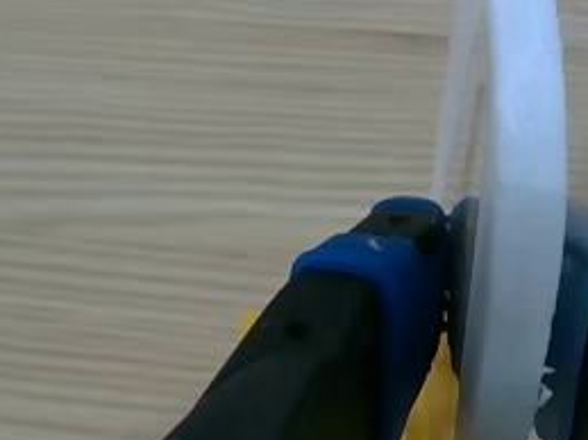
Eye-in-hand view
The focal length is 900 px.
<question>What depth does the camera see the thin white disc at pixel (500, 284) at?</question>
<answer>It's 10.4 cm away.</answer>
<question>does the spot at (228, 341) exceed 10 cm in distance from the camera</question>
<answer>Yep.</answer>
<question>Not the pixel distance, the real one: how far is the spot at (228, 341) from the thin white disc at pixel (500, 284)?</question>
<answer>It comes to 9.3 cm.</answer>
